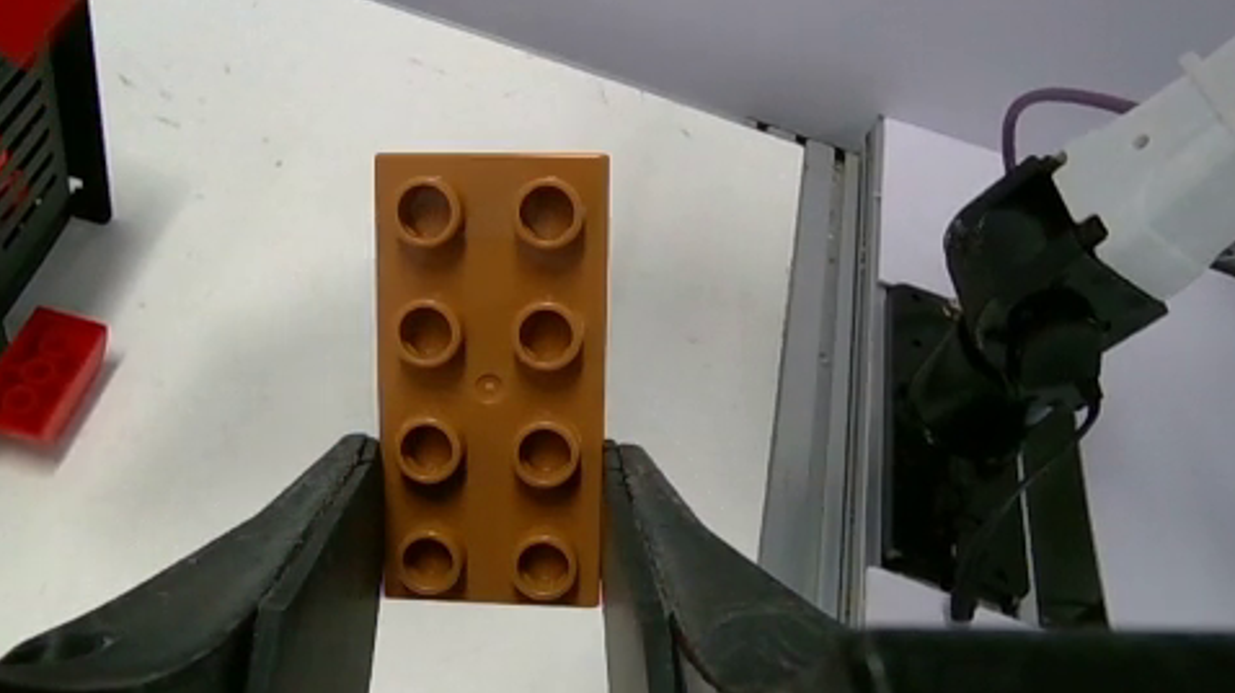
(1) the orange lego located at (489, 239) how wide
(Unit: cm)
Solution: Approximately 3.0 centimetres
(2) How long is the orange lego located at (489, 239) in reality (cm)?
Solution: Approximately 6.1 centimetres
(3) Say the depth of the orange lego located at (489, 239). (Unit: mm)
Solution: Approximately 135 millimetres
